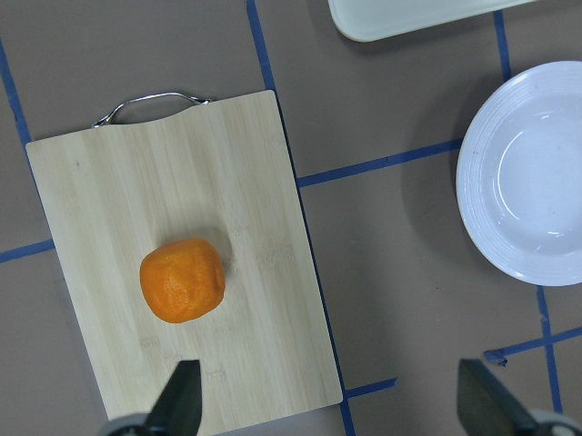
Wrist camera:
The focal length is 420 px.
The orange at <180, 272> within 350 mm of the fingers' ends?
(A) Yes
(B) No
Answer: A
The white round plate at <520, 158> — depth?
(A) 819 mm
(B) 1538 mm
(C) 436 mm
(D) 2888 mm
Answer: C
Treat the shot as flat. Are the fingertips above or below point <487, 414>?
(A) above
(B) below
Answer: A
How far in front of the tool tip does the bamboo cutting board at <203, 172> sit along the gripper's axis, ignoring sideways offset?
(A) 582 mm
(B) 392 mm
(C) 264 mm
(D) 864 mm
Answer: C
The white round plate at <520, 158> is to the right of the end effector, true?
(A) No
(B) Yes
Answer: B
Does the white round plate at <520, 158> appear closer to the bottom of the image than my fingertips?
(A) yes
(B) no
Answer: B
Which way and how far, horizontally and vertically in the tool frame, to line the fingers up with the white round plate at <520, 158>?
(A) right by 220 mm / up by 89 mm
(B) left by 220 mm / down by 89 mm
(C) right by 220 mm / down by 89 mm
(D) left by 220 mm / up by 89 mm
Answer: A
